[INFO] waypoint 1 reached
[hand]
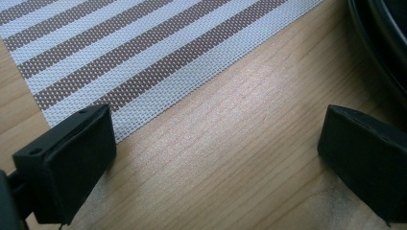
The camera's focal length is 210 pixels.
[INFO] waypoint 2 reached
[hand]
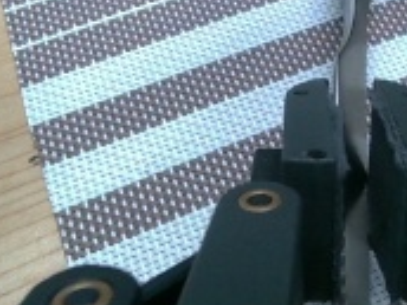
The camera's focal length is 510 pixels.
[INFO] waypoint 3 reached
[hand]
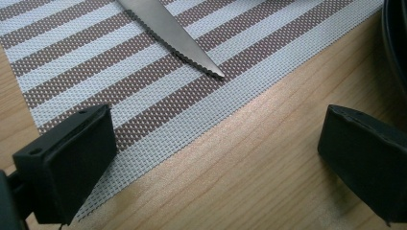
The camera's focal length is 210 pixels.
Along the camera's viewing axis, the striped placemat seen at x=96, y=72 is 11.1 cm out.
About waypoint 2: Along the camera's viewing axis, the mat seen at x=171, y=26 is 13.3 cm out.
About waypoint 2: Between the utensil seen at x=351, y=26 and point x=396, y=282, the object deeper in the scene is the utensil seen at x=351, y=26.
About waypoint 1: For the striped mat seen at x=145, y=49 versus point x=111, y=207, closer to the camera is point x=111, y=207.
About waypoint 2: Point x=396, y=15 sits 12.4 cm from the camera.
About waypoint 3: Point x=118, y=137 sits 9.6 cm from the camera.
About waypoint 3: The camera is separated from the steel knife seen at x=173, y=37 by 11.8 cm.
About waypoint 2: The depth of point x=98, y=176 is 12.0 cm.
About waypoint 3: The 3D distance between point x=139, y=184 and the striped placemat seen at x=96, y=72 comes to 6.4 cm.
